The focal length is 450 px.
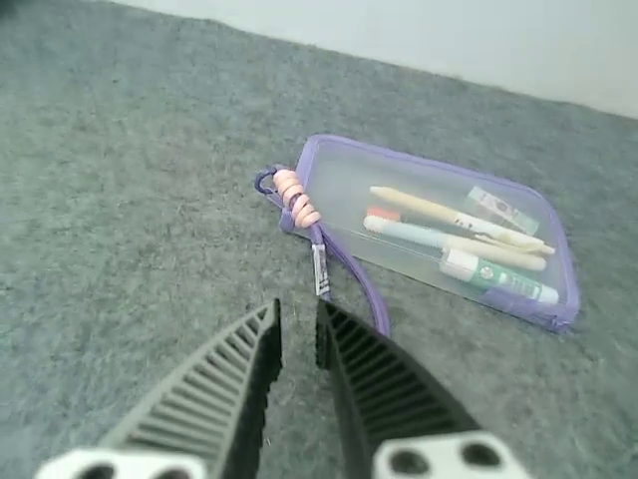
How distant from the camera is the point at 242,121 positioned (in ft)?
1.265

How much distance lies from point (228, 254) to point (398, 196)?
14.3cm

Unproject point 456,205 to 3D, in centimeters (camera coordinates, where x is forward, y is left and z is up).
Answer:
(37.7, -11.6, 2.9)

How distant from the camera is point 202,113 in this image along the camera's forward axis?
381 millimetres

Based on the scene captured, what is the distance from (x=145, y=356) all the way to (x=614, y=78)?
54.6cm

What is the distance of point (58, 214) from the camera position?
293mm

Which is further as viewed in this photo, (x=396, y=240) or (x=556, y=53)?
(x=556, y=53)

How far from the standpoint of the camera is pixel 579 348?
315 millimetres

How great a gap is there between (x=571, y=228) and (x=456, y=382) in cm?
19.9

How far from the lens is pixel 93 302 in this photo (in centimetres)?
26.3

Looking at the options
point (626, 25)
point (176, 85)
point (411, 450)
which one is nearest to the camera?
point (411, 450)

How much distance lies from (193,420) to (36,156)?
1.003 ft

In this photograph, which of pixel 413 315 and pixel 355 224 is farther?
pixel 355 224

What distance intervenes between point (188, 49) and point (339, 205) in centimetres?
22.2

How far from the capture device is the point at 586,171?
0.446 metres

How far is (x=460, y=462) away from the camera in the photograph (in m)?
0.072

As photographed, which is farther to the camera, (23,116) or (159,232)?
(23,116)

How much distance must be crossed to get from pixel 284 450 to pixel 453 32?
16.83 inches

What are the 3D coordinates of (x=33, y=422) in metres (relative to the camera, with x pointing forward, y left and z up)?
(0.220, 0.139, -0.089)

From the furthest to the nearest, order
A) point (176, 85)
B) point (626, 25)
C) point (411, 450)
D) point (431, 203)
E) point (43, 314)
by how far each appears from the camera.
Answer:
point (626, 25) > point (176, 85) > point (431, 203) > point (43, 314) > point (411, 450)

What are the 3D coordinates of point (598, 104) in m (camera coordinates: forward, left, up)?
(0.522, -0.325, 0.157)

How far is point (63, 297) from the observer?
0.261m

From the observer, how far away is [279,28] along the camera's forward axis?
46.9 cm
